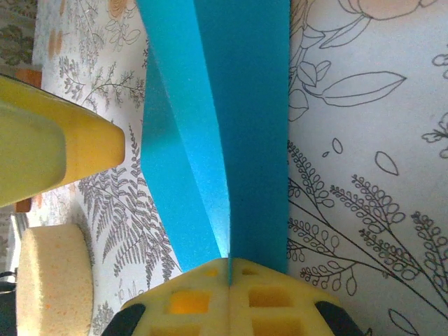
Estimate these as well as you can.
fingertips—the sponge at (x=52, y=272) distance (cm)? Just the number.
16.7

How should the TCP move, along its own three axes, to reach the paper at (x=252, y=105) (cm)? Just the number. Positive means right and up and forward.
(0.7, 5.4, 1.4)

